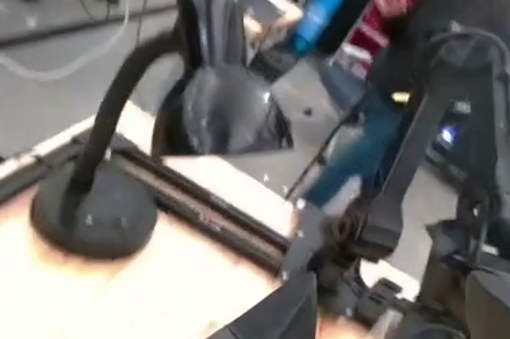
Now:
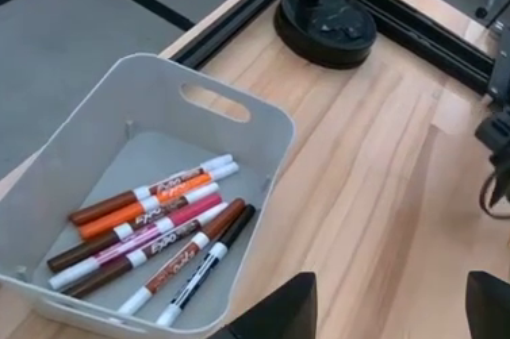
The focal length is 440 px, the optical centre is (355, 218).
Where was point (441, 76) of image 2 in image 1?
[233, 255]
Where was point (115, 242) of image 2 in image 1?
out of view
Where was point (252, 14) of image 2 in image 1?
[1, 199]
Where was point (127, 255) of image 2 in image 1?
out of view
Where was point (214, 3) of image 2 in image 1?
[31, 135]
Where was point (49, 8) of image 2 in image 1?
out of view
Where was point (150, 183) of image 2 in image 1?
out of view
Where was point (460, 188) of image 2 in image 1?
out of view
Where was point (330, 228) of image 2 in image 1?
out of view
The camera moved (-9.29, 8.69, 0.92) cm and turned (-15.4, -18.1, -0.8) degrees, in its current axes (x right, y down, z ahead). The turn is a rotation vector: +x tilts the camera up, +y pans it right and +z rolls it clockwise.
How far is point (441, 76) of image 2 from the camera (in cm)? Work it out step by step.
In image 1: (233, 255)
Lens distortion: small
With the camera's turn undone = (233, 255) rotated by (15.4, 18.1, 0.8) degrees = (375, 135)
Disparity in x = 375 - 441 = -66 px
Pixels from centre = 375 - 355 = 20 px
Depth = (focal length * move right - pixels from centre * move ahead) / disparity = (440 * (-9.29) - 20 * 0.92) / (-66) = (-4087.6 - 18.4) / (-66) = -4106 / (-66) = 62.2 cm
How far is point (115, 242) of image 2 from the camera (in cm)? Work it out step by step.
In image 1: out of view, so can't triangulate
Estimated depth ~ 31.8 cm
